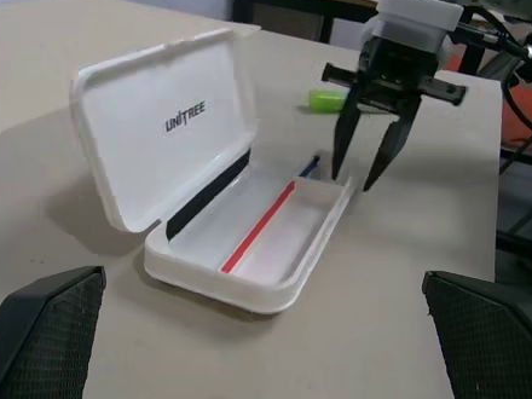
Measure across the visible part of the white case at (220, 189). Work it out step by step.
Physical size ≈ 15.3 cm
Edge pixels: (118, 58), (300, 291)
Apparent size = sqrt((300 - 118)^2 + (291 - 58)^2) = 296 px
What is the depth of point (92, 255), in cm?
27.9
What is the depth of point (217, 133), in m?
0.338
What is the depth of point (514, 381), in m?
0.071
